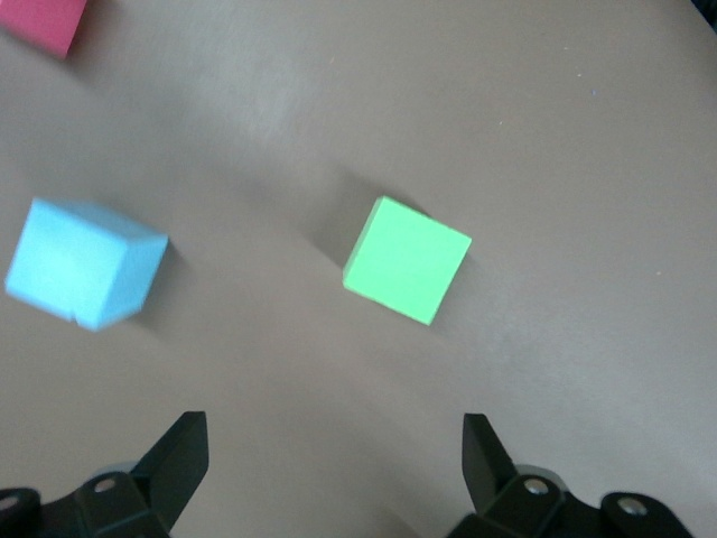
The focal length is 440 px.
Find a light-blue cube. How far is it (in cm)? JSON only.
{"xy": [84, 263], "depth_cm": 26.5}
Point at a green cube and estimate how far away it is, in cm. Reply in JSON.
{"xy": [407, 259], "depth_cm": 26.5}
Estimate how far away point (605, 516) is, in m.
0.10
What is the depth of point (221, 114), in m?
0.31
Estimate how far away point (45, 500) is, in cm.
35.3
